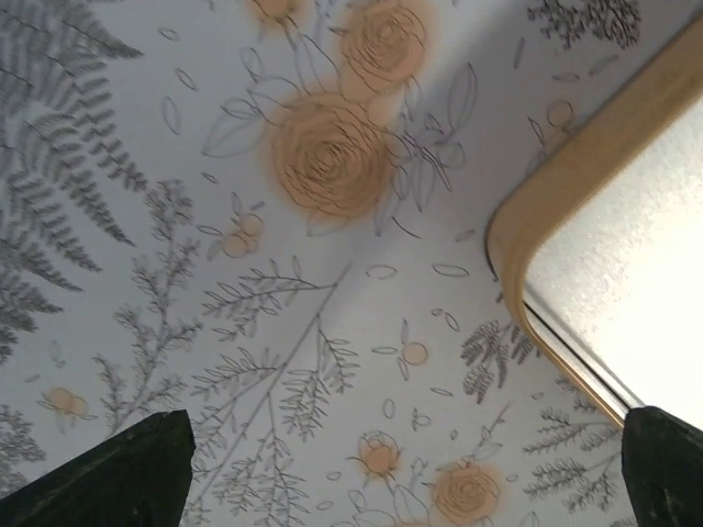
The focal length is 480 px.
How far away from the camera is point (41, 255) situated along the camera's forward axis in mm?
193

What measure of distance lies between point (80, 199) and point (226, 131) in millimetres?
63

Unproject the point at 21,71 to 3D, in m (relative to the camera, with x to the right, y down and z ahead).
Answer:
(-0.115, -0.067, 0.176)

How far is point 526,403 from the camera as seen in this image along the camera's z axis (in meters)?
0.175

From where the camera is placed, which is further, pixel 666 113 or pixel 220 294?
pixel 220 294

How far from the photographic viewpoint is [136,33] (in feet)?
0.544

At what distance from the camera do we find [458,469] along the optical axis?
0.611 ft

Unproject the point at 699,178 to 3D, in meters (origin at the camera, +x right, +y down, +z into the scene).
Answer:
(0.114, -0.028, 0.145)

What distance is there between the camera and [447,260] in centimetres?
16.6

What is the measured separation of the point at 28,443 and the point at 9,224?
0.096 m

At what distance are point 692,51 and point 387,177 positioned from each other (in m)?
0.096

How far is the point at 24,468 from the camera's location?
0.725 feet

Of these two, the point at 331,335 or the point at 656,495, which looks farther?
the point at 331,335

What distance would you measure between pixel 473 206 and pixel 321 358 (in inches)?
3.18

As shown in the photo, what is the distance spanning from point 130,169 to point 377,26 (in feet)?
0.331

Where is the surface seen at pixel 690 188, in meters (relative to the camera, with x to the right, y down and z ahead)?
(0.112, -0.025, 0.146)

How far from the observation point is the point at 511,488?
0.184 m

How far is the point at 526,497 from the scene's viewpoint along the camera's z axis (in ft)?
0.605

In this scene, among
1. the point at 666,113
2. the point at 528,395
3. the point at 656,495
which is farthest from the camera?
the point at 528,395

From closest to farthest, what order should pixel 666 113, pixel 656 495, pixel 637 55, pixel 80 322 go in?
pixel 656 495 → pixel 666 113 → pixel 637 55 → pixel 80 322

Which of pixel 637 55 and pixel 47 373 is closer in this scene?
pixel 637 55

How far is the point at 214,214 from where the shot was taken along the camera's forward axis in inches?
6.98

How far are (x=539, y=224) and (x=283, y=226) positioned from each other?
0.301 ft
